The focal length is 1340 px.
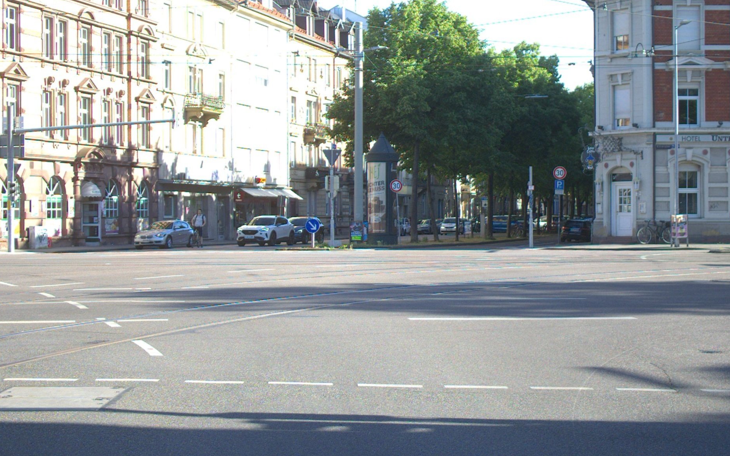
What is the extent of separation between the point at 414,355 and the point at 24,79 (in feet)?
169

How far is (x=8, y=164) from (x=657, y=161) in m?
28.6

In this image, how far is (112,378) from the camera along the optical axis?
11052 millimetres

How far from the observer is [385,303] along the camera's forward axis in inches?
766

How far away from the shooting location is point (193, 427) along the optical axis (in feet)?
29.0

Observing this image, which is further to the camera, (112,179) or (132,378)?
(112,179)

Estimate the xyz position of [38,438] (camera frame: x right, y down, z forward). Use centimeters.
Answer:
(-201, 129, 828)

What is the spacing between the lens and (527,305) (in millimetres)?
19279

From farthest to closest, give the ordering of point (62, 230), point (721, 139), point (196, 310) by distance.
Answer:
1. point (62, 230)
2. point (721, 139)
3. point (196, 310)

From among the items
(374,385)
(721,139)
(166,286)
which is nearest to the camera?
(374,385)

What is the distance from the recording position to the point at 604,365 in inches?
494

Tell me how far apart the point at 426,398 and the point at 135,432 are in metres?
2.56

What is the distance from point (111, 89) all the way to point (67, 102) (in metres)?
4.39

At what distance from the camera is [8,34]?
60329 millimetres

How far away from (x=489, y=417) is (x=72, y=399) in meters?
3.02

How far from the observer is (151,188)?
74.6 meters

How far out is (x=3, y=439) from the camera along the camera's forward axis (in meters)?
8.16

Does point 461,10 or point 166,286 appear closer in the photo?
point 166,286

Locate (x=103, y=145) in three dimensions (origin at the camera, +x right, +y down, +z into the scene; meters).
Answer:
(-13.32, -4.17, 68.41)

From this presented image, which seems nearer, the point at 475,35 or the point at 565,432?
the point at 565,432

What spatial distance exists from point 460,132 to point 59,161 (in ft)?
65.7

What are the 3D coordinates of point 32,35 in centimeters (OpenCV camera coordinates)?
(-1544, -887, 6231)

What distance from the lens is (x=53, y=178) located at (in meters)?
64.0
